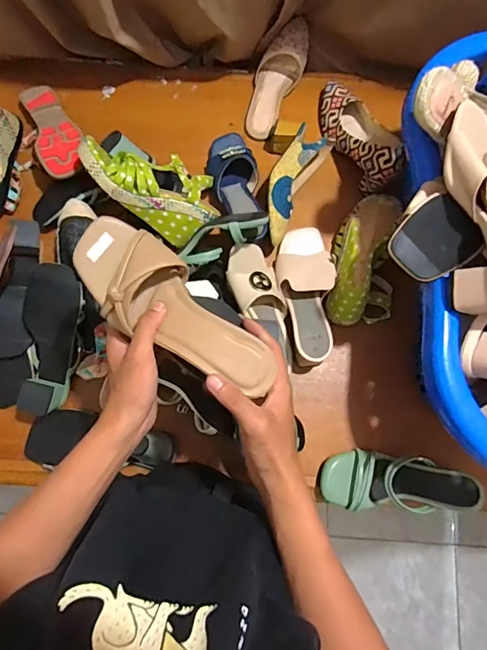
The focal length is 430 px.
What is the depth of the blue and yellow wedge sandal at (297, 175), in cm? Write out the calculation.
Edge pixels: (325, 139), (270, 240)
Actual size parallel to the image plane ≈ 20.0 cm
Apparent size = √((325 - 270)² + (240 - 139)²) = 115 px
Distance = focal length × actual size / apparent size = 430 × 20.0 / 115 = 74.8 cm
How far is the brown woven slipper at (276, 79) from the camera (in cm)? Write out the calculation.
Edge pixels: (305, 20), (247, 135)
Actual size parallel to the image plane ≈ 24.0 cm
Apparent size = √((305 - 247)² + (135 - 20)²) = 129 px
Distance = focal length × actual size / apparent size = 430 × 24.0 / 129 = 80.0 cm
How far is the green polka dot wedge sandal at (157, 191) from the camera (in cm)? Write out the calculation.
Edge pixels: (84, 136), (201, 227)
Actual size parallel to the image plane ≈ 23.8 cm
Apparent size = √((201 - 84)² + (227 - 136)²) = 148 px
Distance = focal length × actual size / apparent size = 430 × 23.8 / 148 = 69.1 cm
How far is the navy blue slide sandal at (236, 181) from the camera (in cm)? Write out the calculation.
Edge pixels: (220, 136), (257, 241)
Actual size parallel to the image plane ≈ 19.0 cm
Apparent size = √((257 - 220)² + (241 - 136)²) = 111 px
Distance = focal length × actual size / apparent size = 430 × 19.0 / 111 = 73.6 cm
